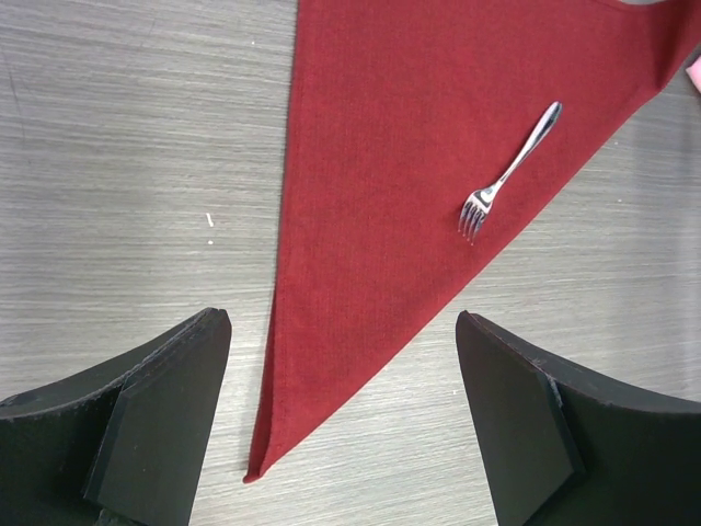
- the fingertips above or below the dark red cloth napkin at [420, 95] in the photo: below
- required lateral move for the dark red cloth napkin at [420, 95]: right
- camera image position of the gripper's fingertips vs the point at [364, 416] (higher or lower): higher
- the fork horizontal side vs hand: right
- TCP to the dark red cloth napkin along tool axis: 286mm
